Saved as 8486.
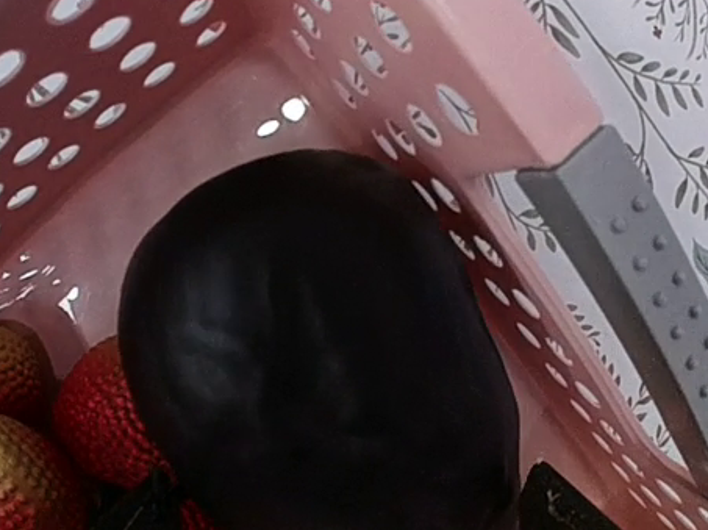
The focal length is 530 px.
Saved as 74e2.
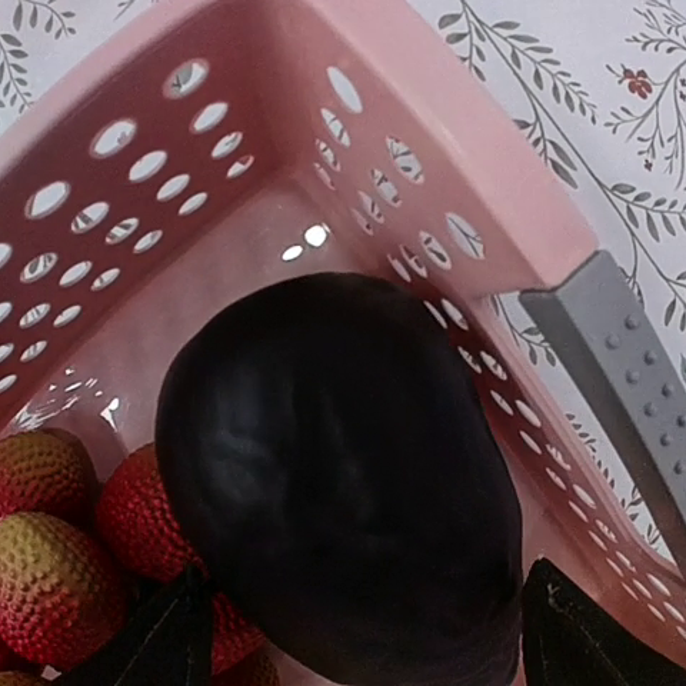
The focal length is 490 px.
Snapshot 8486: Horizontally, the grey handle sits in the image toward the right.
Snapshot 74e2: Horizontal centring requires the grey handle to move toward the left.
